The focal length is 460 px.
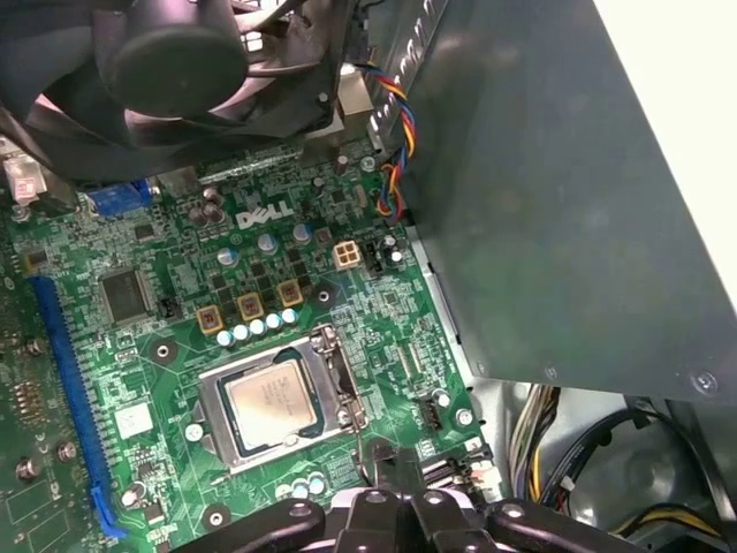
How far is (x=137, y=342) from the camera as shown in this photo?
0.654 feet

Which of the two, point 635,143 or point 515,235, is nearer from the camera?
point 635,143

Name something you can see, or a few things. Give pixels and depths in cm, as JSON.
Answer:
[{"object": "cpu", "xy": [273, 404], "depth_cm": 19.9}]

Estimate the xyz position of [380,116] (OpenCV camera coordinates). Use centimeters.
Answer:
(0.6, -8.3, 23.0)

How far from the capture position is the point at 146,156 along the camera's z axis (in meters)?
0.16

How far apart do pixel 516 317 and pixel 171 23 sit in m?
0.14

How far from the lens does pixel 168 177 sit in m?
0.19

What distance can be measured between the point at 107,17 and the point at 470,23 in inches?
3.86

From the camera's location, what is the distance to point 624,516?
0.23 metres

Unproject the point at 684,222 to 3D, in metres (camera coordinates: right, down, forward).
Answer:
(0.063, -0.012, 0.090)

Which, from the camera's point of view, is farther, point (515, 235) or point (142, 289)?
point (142, 289)

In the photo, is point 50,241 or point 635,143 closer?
point 635,143

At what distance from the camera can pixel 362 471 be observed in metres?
0.20

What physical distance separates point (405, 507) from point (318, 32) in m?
0.14

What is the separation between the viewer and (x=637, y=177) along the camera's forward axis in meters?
0.10

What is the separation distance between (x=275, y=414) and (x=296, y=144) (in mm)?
123

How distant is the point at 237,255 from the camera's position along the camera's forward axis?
213mm

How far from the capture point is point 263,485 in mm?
198
